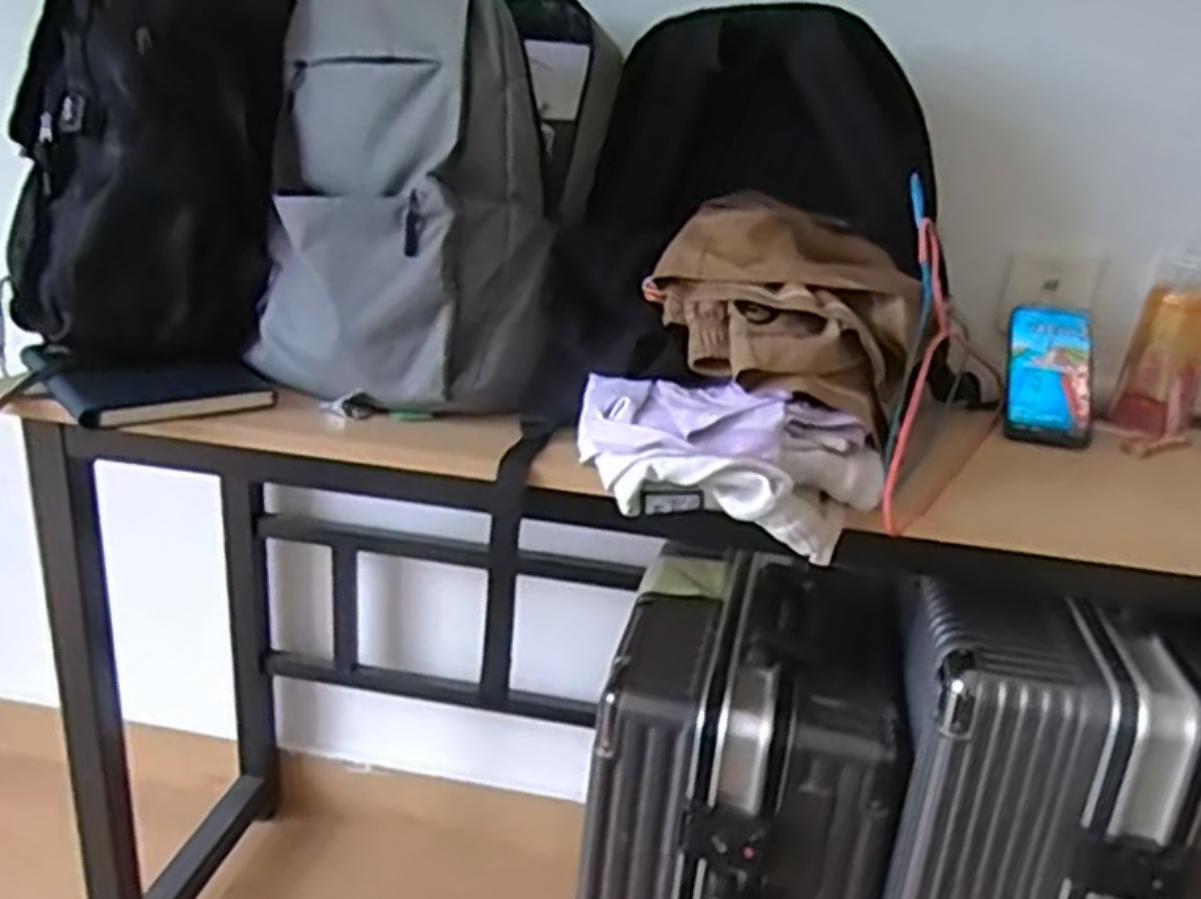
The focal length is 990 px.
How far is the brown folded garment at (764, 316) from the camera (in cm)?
80.6
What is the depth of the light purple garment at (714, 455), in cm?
73.9
